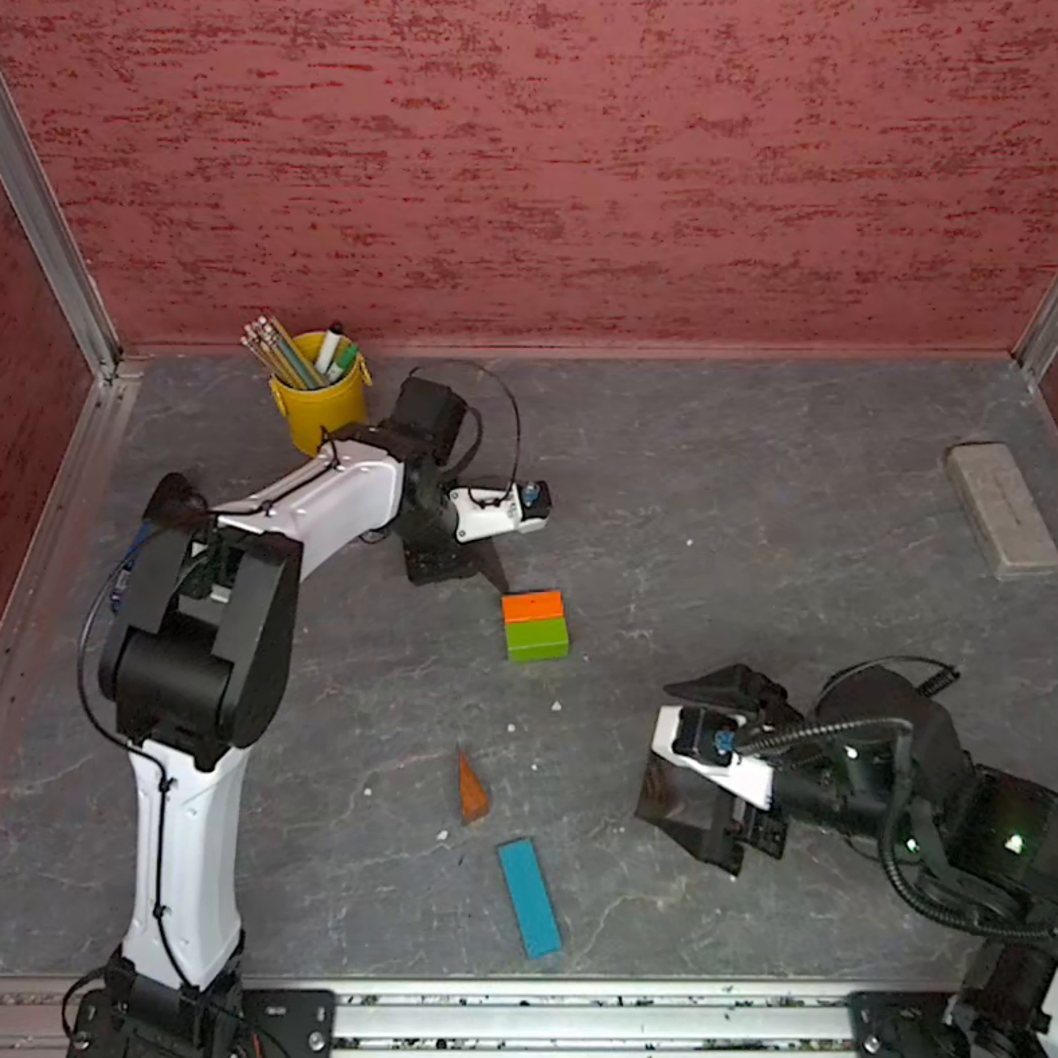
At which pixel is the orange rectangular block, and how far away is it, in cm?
(528, 604), 97.7 cm
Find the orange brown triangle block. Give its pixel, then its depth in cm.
(475, 799), 85.3 cm
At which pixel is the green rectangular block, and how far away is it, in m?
(525, 643), 0.943 m
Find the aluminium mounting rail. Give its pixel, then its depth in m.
(388, 1045), 0.766 m
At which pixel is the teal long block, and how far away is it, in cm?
(522, 866), 83.4 cm
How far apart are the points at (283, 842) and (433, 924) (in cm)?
15.0
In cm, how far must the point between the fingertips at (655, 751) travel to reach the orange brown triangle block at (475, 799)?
19.9
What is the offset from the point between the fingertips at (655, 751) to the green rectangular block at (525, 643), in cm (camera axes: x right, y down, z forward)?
-9.9, -4.0, 20.3
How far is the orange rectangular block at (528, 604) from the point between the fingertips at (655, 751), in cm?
26.7
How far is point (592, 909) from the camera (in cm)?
82.2
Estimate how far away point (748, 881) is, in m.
0.84
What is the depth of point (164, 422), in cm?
116.7
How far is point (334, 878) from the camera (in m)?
0.84
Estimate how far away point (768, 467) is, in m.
1.13
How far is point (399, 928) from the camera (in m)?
0.81
